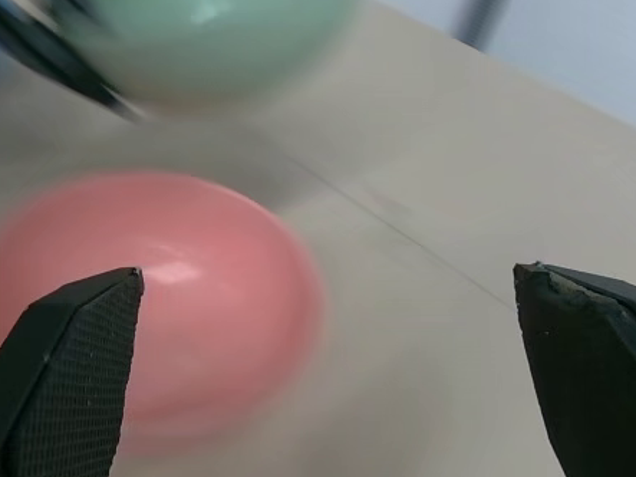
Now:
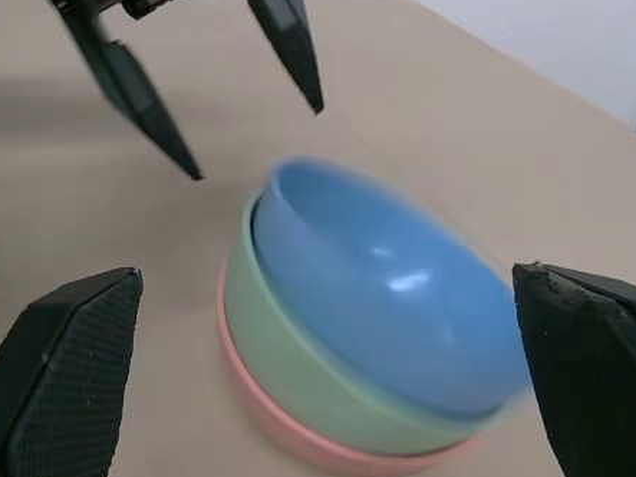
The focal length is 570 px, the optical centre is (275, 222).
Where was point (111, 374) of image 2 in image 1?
on the gripper
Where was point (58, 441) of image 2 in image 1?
on the gripper
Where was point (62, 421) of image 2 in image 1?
on the gripper
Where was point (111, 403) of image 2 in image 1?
on the gripper
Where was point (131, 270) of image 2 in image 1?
on the gripper
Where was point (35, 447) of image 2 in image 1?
on the gripper
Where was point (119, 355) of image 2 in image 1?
on the gripper
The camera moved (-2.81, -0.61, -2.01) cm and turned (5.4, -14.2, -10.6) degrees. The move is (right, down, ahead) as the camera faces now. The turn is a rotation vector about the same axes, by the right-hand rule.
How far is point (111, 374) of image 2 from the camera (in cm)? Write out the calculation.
Same point in image 1: it moves with the camera, so can't triangulate
Estimated depth ~ 8.5 cm
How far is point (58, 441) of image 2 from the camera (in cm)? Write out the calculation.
Same point in image 1: it moves with the camera, so can't triangulate
Estimated depth ~ 6.6 cm
